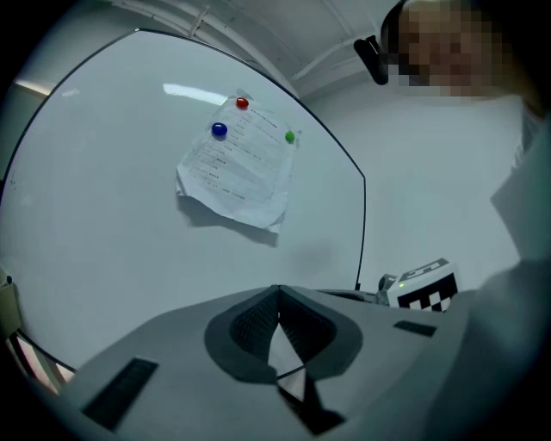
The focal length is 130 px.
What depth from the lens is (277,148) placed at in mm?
281

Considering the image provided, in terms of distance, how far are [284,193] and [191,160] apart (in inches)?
7.43

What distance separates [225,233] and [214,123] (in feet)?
0.666

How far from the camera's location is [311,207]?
0.337m

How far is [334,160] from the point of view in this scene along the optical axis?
43.9 cm

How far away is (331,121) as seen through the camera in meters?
1.157

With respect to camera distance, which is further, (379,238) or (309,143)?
(379,238)

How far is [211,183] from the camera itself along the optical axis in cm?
19.4

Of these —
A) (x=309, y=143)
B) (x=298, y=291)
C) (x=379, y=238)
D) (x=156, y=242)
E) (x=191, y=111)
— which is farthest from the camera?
(x=379, y=238)

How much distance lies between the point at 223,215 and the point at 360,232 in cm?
59.0

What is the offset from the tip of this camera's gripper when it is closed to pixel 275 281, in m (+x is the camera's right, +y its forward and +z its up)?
(-0.009, 0.149, -0.074)

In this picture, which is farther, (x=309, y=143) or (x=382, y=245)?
(x=382, y=245)

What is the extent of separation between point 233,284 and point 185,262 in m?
0.089

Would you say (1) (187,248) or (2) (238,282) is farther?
(2) (238,282)

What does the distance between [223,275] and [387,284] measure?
23.5cm

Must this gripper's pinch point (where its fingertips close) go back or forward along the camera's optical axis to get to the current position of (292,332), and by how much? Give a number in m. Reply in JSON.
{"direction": "back", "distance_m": 0.026}

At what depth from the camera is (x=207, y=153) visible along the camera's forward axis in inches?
7.54

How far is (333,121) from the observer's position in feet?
3.747

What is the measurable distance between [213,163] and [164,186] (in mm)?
87

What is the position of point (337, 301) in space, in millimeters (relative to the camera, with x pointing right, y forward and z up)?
(44, 80, -58)

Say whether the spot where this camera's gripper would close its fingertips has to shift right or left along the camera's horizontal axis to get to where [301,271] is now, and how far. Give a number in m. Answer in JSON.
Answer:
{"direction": "right", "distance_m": 0.055}

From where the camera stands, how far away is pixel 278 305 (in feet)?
0.331

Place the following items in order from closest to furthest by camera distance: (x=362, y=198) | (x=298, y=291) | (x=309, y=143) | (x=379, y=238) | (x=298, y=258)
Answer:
(x=298, y=291) < (x=298, y=258) < (x=309, y=143) < (x=362, y=198) < (x=379, y=238)

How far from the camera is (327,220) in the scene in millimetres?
379

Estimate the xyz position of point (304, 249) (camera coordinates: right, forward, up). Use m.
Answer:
(0.070, 0.314, -0.070)

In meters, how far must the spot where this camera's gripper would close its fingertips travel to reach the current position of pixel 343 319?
0.062

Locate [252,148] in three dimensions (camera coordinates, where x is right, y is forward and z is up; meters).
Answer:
(-0.048, 0.244, 0.149)
